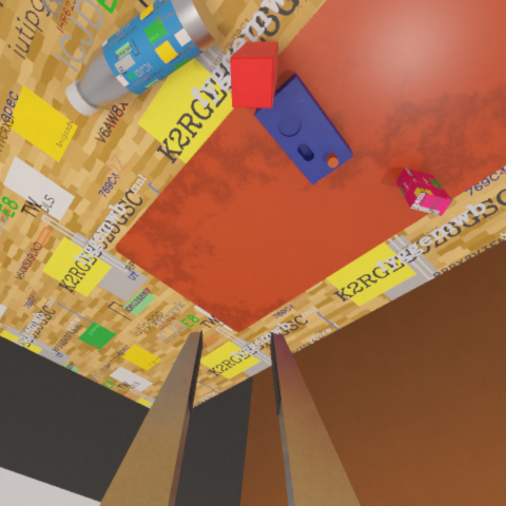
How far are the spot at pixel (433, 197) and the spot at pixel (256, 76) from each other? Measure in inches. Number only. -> 8
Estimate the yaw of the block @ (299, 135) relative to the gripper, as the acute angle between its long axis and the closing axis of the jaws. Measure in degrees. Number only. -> 45
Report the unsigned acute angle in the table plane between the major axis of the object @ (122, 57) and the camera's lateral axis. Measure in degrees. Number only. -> 28
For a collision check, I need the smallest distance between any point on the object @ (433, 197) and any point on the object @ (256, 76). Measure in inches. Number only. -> 6
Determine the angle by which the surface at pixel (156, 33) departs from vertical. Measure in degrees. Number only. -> 80
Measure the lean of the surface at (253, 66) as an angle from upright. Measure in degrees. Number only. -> 90
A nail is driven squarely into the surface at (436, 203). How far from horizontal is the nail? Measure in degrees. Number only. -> 89
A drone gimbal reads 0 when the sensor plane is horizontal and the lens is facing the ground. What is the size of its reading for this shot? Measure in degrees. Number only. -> 38
